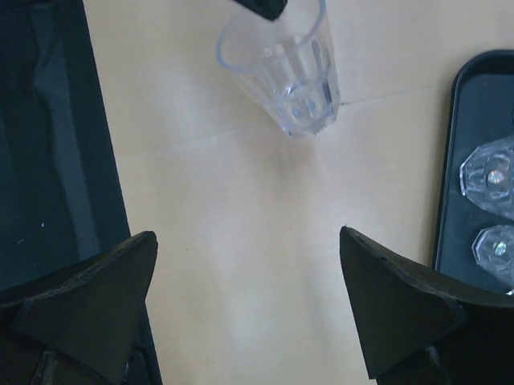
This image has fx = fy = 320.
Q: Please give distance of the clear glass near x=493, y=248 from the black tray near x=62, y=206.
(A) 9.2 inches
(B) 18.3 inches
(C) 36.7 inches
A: B
